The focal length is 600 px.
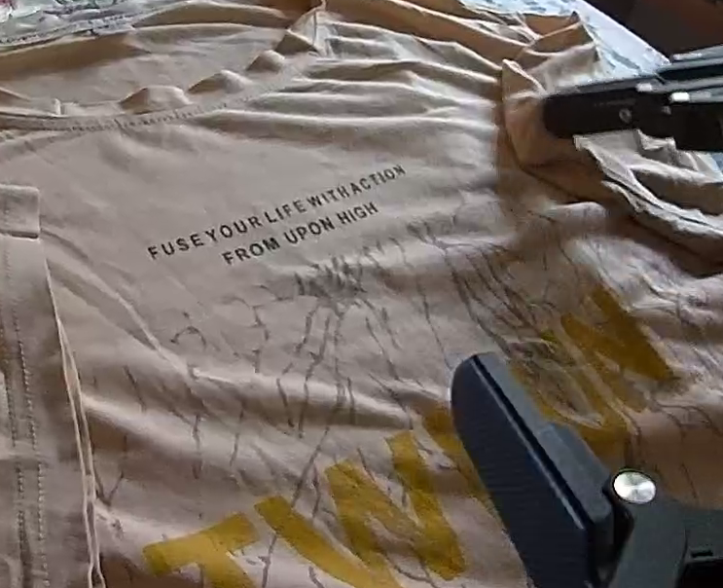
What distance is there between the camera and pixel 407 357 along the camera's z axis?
18.4cm

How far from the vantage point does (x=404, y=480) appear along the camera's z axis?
15.9cm

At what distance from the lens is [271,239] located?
0.658 ft

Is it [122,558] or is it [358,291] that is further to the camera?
[358,291]

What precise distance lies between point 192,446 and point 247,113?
0.14 metres

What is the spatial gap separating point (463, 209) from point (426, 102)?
0.07 metres

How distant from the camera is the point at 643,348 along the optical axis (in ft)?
0.68

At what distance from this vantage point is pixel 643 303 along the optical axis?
0.22 metres

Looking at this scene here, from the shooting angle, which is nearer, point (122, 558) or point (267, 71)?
point (122, 558)

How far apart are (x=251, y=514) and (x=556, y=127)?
0.21 meters

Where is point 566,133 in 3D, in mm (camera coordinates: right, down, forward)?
(96, -68, 256)

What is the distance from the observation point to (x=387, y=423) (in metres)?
0.17

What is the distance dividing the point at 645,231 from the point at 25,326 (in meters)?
0.25

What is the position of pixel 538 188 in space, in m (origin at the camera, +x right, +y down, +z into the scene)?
(0.077, -0.042, 0.248)

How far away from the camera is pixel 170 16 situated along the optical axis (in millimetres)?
272

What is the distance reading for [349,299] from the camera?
19.3 centimetres

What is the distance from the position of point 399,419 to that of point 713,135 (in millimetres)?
157

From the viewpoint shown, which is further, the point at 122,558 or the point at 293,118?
the point at 293,118

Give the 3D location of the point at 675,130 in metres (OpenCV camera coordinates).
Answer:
(0.131, -0.058, 0.213)

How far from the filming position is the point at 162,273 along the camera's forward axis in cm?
18.2

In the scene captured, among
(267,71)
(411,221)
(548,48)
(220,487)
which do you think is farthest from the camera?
(548,48)

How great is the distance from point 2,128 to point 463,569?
228 mm

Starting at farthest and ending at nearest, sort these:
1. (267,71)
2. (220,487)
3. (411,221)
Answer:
(267,71), (411,221), (220,487)
